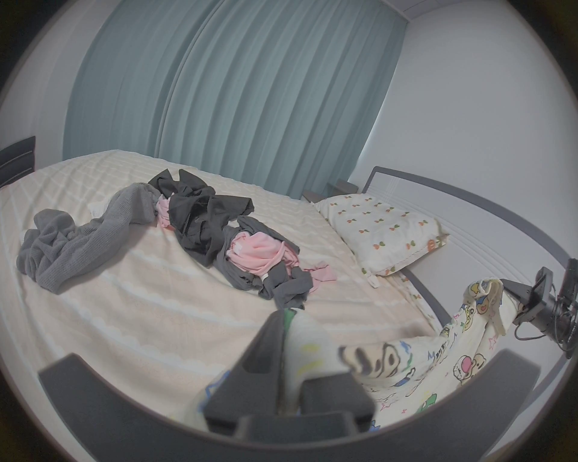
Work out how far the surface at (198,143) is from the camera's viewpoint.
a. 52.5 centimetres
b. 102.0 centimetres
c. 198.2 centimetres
b. 102.0 centimetres
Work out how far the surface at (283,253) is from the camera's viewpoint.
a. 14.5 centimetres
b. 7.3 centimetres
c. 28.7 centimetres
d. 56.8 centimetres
c. 28.7 centimetres
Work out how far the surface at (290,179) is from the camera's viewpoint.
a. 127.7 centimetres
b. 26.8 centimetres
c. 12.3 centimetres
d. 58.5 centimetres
a. 127.7 centimetres
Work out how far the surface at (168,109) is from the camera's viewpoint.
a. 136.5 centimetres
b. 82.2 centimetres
b. 82.2 centimetres
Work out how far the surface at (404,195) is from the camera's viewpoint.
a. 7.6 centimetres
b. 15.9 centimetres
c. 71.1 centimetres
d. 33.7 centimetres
c. 71.1 centimetres
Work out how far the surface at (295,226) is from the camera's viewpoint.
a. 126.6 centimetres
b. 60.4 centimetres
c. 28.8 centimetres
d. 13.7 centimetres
b. 60.4 centimetres
